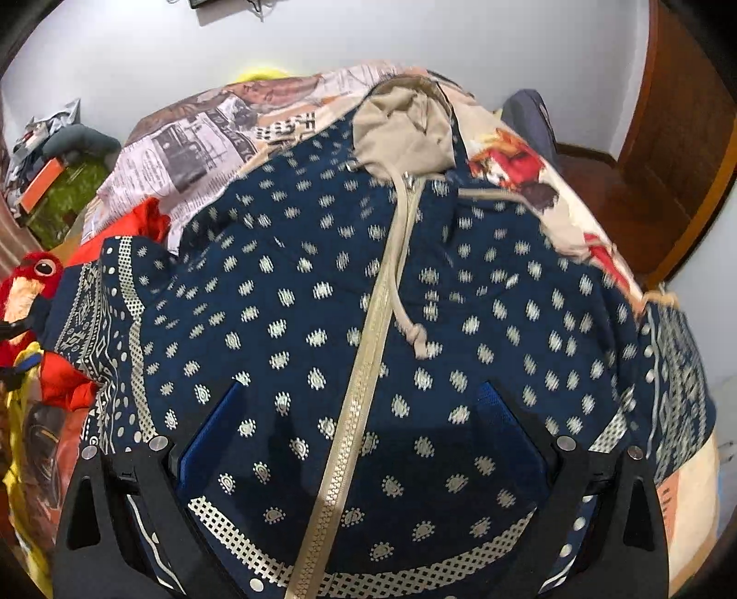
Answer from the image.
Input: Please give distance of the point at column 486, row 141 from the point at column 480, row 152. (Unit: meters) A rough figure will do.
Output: Looks like 0.03 meters.
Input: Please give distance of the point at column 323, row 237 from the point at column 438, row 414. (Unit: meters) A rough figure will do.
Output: Looks like 0.14 meters.
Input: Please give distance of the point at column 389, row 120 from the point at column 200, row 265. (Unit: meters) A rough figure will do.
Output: Looks like 0.23 meters.
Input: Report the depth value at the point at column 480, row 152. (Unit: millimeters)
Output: Roughly 324 millimeters.
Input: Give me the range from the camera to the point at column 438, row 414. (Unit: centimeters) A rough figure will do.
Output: It's about 14 centimeters away.
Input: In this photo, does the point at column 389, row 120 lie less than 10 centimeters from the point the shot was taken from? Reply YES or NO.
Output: NO.
